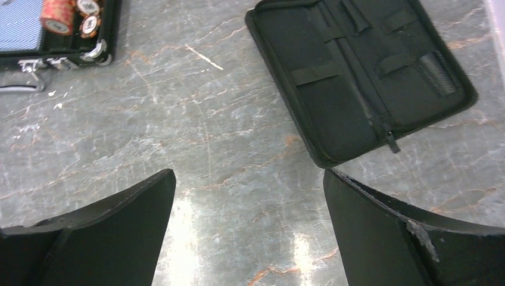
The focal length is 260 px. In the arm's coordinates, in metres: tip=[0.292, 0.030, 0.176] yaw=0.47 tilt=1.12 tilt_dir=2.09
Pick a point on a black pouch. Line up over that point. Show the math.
Black pouch: pixel (372, 80)
Where the gripper would land: (265, 190)
Offset right in the picture ~ 0.135 m
Offset up in the picture ~ 0.131 m
Picture right, in the arm's axes = (cos(yaw), sin(yaw)) = (cos(0.47), sin(0.47)) = (0.892, 0.453)
Picture up, in the arm's axes = (-sin(yaw), cos(yaw)) = (-0.453, 0.892)
Move = offset right * picture right + offset up * picture up = 0.135 * (0.892, 0.453) + 0.131 * (-0.453, 0.892) = (0.061, 0.178) m
Goal = tip + move = (0.292, 0.030) + (0.061, 0.178) = (0.353, 0.208) m
Length of the move = sqrt(0.061**2 + 0.178**2) = 0.188 m
Already lined up (within 0.02 m)? 0.188 >= 0.02, so no
